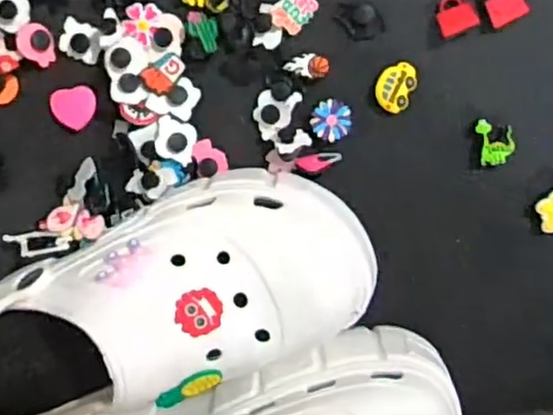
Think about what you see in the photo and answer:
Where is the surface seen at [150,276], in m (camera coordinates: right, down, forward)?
(-0.063, 0.034, 0.331)

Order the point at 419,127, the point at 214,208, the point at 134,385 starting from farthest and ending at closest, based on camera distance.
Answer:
the point at 419,127
the point at 214,208
the point at 134,385

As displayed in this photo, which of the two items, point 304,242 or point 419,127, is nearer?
point 304,242

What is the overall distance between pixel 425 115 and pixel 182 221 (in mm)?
158

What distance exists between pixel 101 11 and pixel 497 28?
0.784 ft

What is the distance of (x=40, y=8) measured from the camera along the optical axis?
404 millimetres

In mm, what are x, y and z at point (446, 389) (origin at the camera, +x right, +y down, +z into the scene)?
(96, 103, 365)

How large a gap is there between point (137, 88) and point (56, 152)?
2.77 inches

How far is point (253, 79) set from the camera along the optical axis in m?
0.395

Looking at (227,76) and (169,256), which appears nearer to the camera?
(169,256)

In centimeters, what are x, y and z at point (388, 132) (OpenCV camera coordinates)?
(6.8, -4.6, 39.2)

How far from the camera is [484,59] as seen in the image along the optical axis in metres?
0.378

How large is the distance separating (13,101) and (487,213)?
0.305 meters

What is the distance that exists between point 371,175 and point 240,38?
0.375 ft

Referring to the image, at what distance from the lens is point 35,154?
42.3 centimetres

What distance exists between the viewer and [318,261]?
340 millimetres

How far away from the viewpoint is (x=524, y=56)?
0.376m

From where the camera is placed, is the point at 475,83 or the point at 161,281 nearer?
the point at 161,281

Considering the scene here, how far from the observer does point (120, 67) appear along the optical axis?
15.41 inches

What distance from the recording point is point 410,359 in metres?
0.372

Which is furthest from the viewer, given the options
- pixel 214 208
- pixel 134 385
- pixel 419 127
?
pixel 419 127

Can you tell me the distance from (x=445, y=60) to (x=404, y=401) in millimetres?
197

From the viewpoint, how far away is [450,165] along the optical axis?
1.294ft
